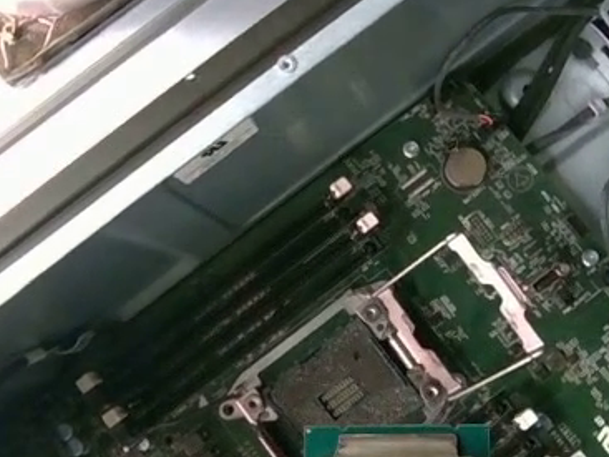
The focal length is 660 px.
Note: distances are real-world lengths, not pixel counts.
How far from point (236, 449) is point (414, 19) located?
0.208 metres

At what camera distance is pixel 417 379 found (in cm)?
30.4

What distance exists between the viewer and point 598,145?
32.6 cm

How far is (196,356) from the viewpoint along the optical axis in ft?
1.048

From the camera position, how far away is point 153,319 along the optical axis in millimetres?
324

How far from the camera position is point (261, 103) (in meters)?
0.177

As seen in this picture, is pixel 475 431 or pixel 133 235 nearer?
pixel 475 431

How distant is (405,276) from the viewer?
1.029 feet

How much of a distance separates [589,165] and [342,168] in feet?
0.413

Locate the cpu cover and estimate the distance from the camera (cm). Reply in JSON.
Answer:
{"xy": [480, 304], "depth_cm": 30.8}

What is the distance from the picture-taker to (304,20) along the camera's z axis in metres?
0.177

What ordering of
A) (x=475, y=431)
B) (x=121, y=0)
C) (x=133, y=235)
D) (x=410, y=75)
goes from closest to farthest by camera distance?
(x=475, y=431), (x=133, y=235), (x=410, y=75), (x=121, y=0)

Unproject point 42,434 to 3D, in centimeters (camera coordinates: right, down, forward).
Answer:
(-12.6, 10.0, 32.3)

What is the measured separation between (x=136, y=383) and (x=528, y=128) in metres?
0.230

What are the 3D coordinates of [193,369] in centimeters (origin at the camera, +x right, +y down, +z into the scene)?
(-5.3, 6.8, 31.9)

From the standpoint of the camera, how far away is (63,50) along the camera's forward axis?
370mm

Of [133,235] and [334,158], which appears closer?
[133,235]

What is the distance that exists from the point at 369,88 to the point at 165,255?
0.355 feet
